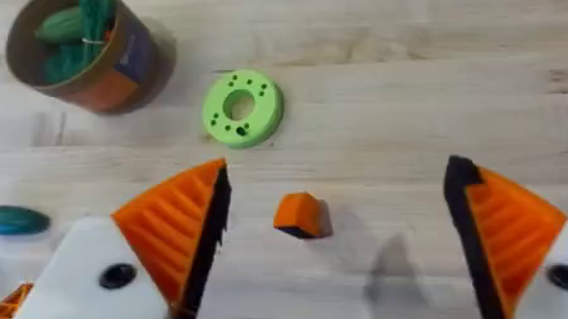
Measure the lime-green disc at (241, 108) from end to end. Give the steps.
Physical span ≈ 9.0 cm
Endpoints: (208, 91), (277, 126)
Span in the image = √((277 - 208)² + (126 - 91)²) = 77 px
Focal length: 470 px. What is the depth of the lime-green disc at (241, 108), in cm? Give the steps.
Distance = focal length · physical span / span in the image = 470 · 9.0 / 77 = 54.9 cm
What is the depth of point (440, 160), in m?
0.47
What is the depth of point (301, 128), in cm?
50.9
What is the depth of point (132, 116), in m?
0.56
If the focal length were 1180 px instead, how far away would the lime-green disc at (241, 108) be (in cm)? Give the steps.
Distance = focal length · physical span / span in the image = 1180 · 9.0 / 77 = 137.9 cm
